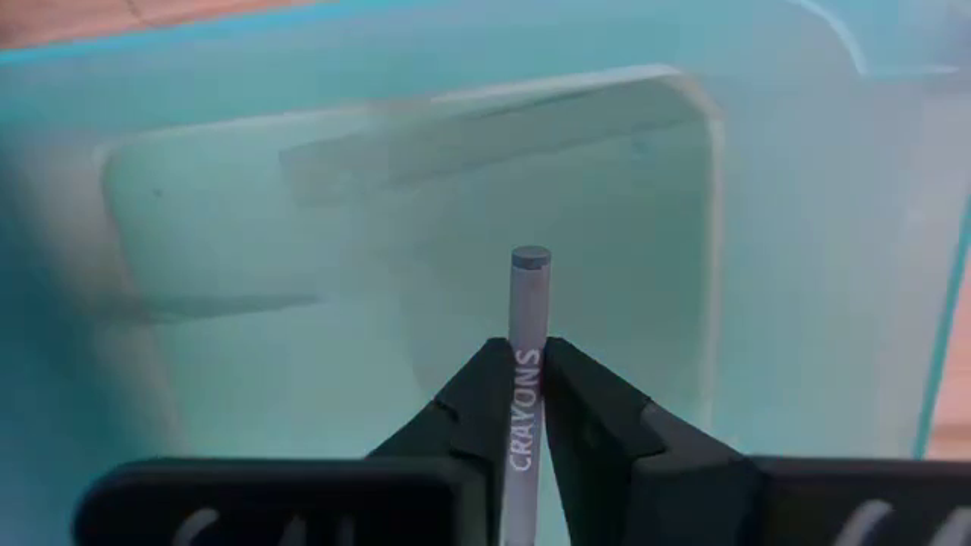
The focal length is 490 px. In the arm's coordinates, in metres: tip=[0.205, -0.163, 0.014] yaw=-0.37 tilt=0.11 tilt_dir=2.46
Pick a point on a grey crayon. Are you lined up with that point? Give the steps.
Grey crayon: at (530, 296)
Spot straight below the gripper: (536, 314)
Error right in the picture ≈ -0.001 m
Error up in the picture ≈ 0.018 m
Picture right, in the arm's axes = (cos(yaw), sin(yaw)) = (cos(-0.37), sin(-0.37)) = (0.932, -0.362)
Picture up, in the arm's axes = (-sin(yaw), cos(yaw)) = (0.362, 0.932)
Move = error right × picture right + error up × picture up = -0.001 × (0.932, -0.362) + 0.018 × (0.362, 0.932) = (0.006, 0.017) m
Target = tip + move = (0.205, -0.163) + (0.006, 0.017) = (0.211, -0.146) m
Distance to move = √(0.006² + 0.017²) = 0.018 m
Lined up (within 0.02 m)? 0.018 < 0.02, so yes
